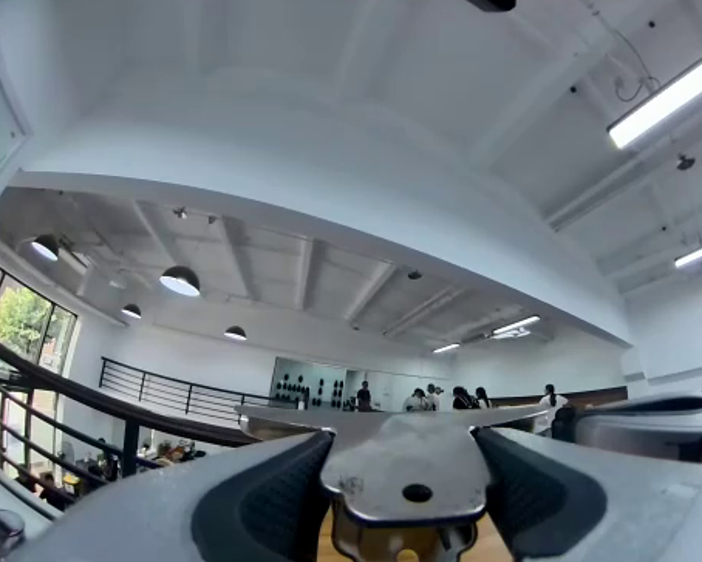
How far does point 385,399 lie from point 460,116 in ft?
23.026

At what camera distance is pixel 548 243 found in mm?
2285

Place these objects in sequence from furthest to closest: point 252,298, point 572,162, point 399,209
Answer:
point 252,298 > point 572,162 > point 399,209

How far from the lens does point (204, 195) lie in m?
1.340

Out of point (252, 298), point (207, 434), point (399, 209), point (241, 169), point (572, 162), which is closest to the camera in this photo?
point (207, 434)

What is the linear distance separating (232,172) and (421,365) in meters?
7.053

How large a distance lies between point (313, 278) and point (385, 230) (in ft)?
13.737

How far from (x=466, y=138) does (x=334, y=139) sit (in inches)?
58.02

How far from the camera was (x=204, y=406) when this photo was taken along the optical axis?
5652mm

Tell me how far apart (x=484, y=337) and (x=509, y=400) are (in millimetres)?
1922

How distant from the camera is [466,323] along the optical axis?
568.9 centimetres

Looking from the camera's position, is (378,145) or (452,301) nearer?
(378,145)

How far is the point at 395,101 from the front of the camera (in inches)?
83.54

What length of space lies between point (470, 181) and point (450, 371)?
633.7 centimetres

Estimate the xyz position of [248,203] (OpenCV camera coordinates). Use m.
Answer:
(-0.614, -0.466, 1.372)

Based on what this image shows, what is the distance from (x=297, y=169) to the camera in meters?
1.564

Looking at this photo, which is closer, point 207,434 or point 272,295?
point 207,434

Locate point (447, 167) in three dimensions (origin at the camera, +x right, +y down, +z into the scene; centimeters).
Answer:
(93.9, -120.6, 218.1)

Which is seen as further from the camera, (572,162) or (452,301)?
(452,301)

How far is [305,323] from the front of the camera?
705.1 centimetres

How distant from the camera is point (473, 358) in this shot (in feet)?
20.616

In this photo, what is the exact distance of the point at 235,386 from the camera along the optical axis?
19.867 feet

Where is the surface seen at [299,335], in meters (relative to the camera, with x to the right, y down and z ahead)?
(-1.578, 1.605, 6.903)
